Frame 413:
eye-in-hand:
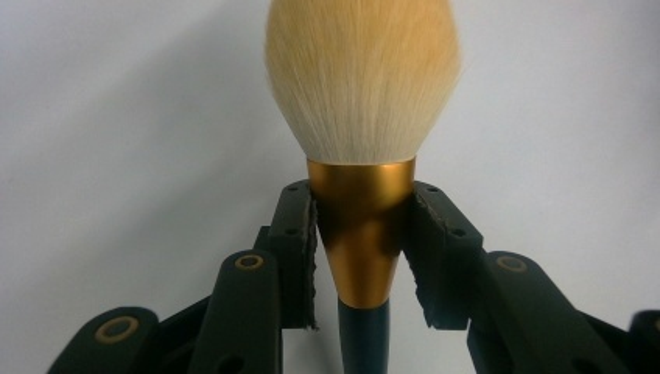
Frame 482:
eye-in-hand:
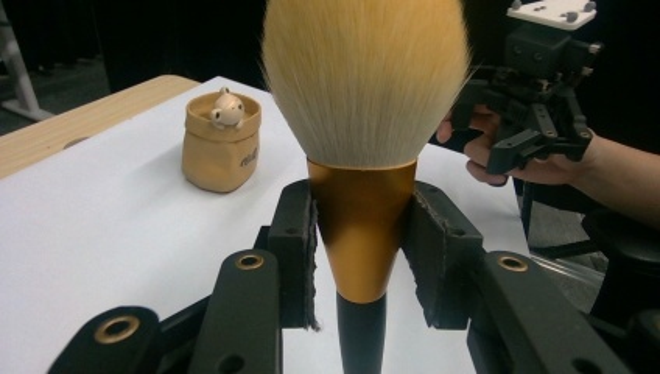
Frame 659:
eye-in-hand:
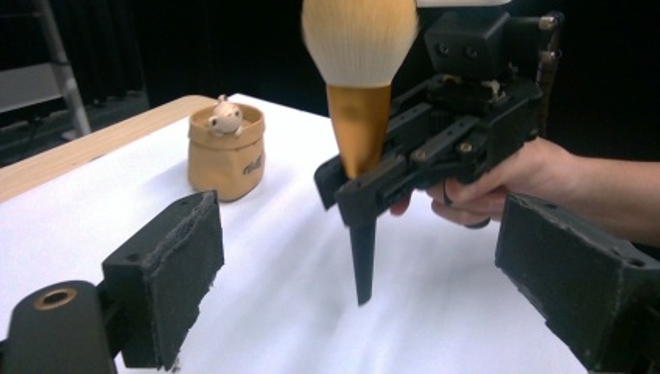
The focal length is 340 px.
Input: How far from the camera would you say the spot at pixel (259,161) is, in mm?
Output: approximately 361 mm
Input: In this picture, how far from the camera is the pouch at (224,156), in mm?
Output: approximately 323 mm
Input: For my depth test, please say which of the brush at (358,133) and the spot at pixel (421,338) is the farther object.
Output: the spot at pixel (421,338)
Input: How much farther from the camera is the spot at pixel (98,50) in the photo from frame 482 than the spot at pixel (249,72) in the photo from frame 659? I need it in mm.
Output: 765 mm
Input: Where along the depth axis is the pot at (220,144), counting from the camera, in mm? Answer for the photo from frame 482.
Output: approximately 316 mm
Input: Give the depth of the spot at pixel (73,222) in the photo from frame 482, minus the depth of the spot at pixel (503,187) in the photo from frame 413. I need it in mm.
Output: 101 mm
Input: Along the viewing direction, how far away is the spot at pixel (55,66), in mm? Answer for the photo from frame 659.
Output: approximately 1467 mm
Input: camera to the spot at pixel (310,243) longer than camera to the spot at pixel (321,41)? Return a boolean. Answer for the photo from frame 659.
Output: true
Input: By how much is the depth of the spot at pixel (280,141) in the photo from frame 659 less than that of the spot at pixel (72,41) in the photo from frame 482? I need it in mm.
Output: 1462 mm
